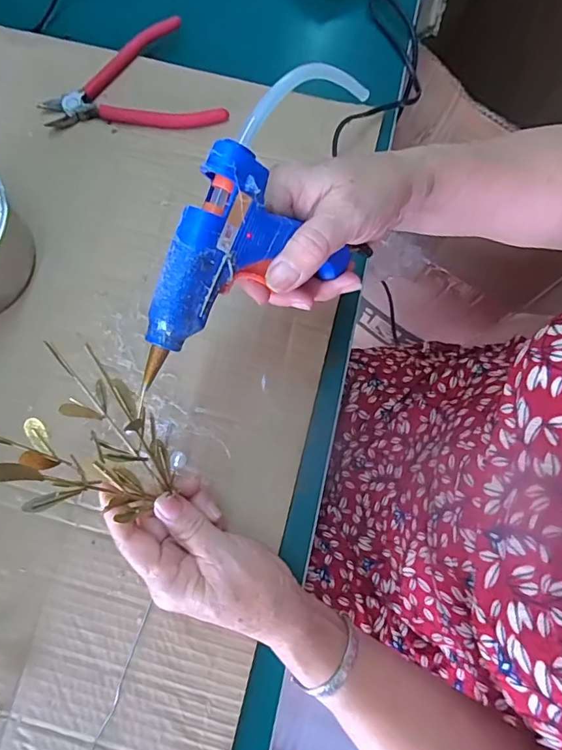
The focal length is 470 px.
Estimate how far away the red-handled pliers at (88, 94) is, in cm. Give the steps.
Edges: (42, 110), (228, 111)
Actual size across the view: about 16.2 cm
Size in pixels = sqrt((228 - 42)^2 + (111 - 110)^2) = 186 px
Depth = focal length * actual size / size in pixels = 470 * 16.2 / 186 = 40.9 cm
